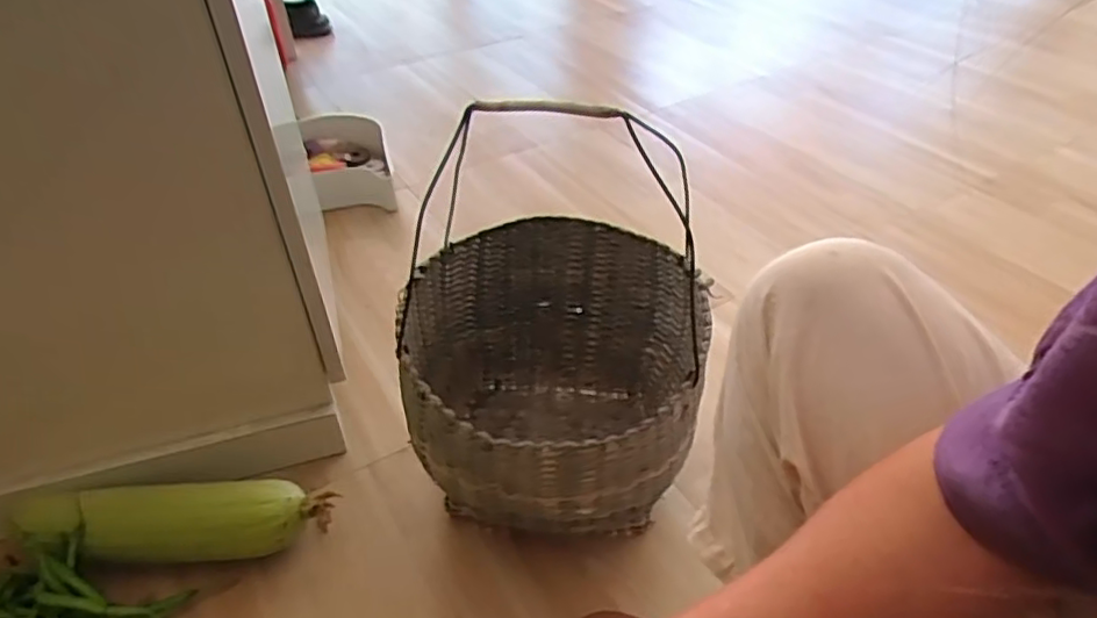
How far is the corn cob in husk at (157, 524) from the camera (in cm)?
76.2
